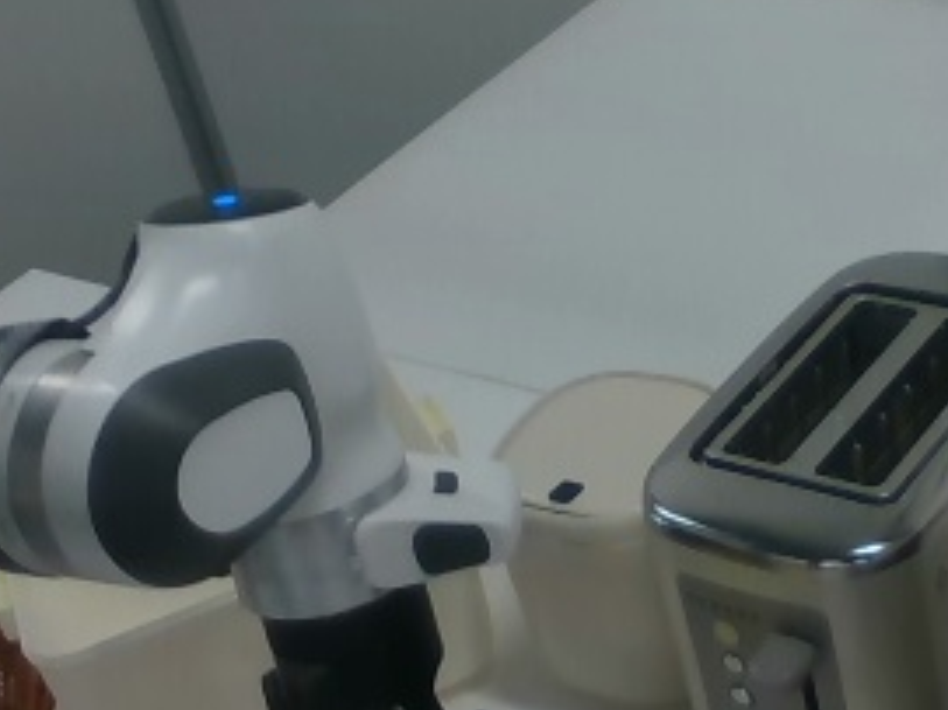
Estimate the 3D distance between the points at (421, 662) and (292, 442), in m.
0.148
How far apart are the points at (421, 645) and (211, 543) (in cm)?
15.5
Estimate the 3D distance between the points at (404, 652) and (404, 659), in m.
0.003
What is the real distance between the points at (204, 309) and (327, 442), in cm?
8.4
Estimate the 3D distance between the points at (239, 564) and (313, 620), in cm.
4.7
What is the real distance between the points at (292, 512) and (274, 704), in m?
0.167
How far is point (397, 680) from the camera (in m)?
0.932
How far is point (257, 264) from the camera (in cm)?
84.8
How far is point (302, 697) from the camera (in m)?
0.937
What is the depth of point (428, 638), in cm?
94.7
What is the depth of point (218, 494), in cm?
81.3
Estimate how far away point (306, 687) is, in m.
0.932
